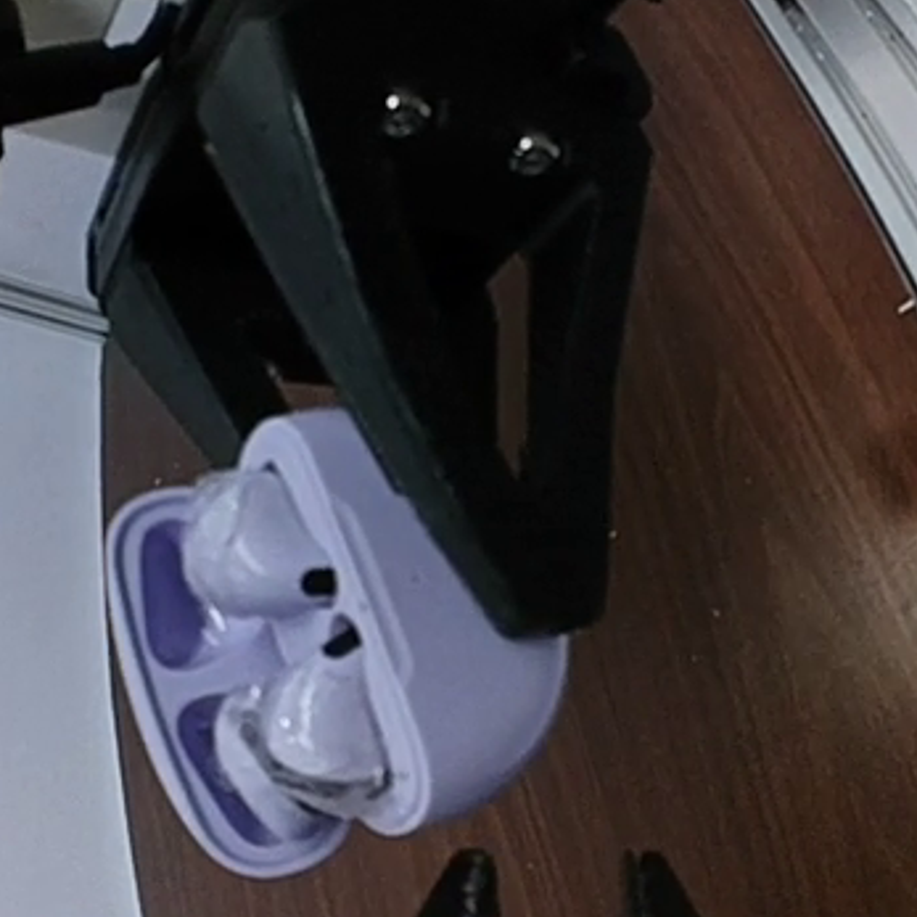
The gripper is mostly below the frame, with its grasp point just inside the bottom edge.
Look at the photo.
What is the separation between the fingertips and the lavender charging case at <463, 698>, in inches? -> 1.1 in
